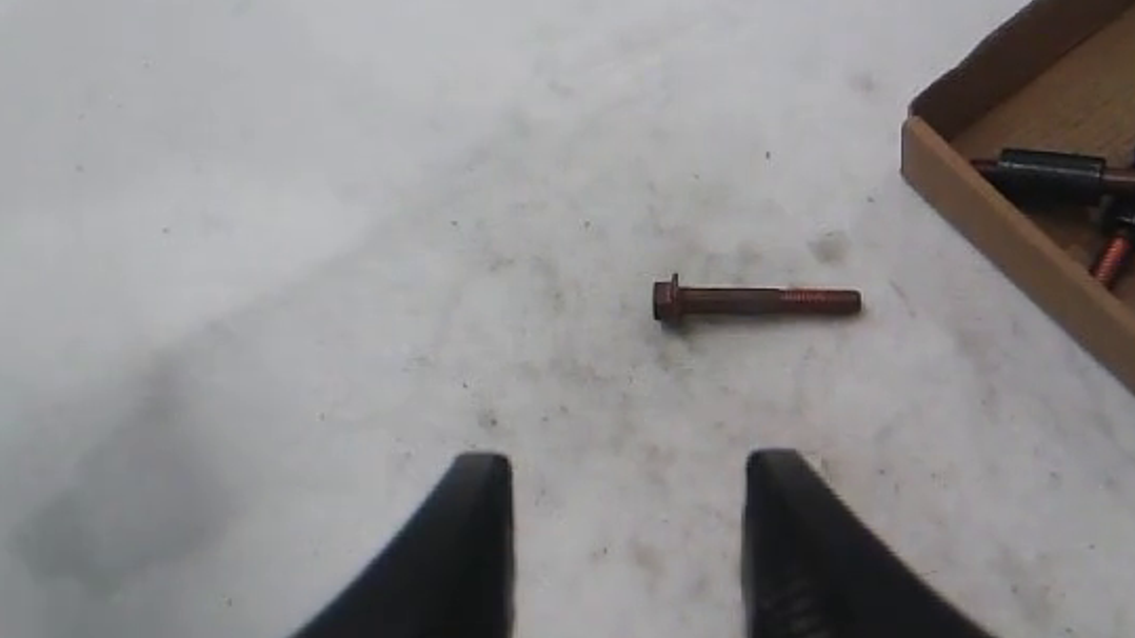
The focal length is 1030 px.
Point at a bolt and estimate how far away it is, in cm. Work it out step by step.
Location: (676, 302)
Opposite edges: (653, 301), (833, 290)
Size in pixels = √((833 - 653)² + (301 - 290)²) = 180 px
True size ≈ 6.4 cm
Depth = focal length · true size / size in pixels = 1030 · 6.4 / 180 = 36.6 cm
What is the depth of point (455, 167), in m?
0.422
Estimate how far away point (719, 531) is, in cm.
34.2
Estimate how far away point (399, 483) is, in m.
0.365
